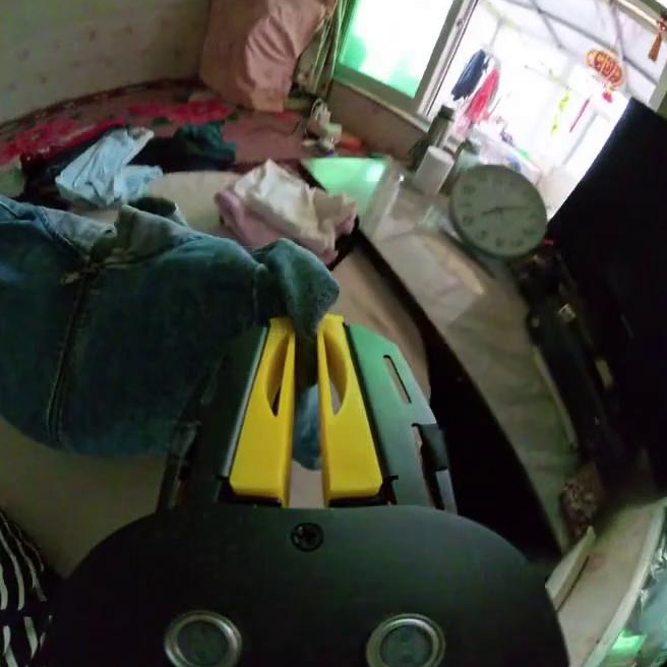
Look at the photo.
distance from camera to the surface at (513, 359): 64.8 cm.
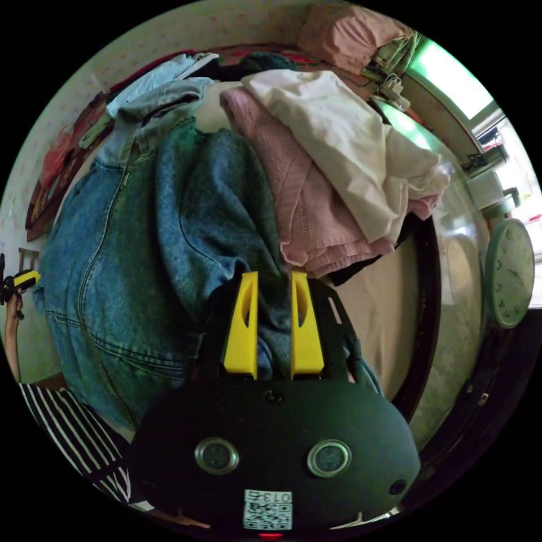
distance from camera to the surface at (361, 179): 13.6 cm.
